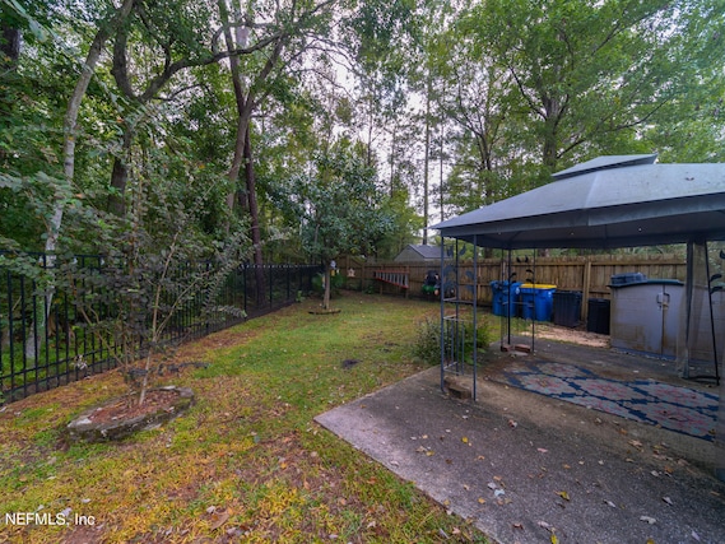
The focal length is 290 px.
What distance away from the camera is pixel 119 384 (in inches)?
136

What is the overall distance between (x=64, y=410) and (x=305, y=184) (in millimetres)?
6941

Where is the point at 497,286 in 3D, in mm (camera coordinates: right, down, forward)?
(3668, 377, 7879)

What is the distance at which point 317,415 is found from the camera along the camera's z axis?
9.14 ft

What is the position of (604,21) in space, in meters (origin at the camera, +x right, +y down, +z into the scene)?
(6.17, -6.40, 7.39)

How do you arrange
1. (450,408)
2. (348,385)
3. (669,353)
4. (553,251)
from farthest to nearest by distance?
(553,251)
(669,353)
(348,385)
(450,408)

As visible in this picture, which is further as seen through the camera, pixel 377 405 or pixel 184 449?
pixel 377 405

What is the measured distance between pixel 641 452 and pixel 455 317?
1937mm

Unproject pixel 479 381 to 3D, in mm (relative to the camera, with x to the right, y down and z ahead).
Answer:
(1449, 1356, 3587)

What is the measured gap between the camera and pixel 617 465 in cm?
212

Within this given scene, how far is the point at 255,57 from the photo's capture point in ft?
26.0

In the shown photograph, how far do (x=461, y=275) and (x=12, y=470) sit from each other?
859 centimetres

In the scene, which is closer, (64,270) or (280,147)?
(64,270)

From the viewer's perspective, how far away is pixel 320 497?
184 cm

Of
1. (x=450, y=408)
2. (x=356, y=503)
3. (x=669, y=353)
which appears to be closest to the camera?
(x=356, y=503)

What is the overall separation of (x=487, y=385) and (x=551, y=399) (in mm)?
642

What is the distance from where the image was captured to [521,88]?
9356 millimetres

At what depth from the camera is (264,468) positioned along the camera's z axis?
209 centimetres

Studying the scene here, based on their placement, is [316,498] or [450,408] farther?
[450,408]

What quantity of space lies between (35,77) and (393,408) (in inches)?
294

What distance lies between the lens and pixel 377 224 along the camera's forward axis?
9.05 meters

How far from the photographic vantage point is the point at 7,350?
13.1 ft

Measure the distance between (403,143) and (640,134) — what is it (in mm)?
10157
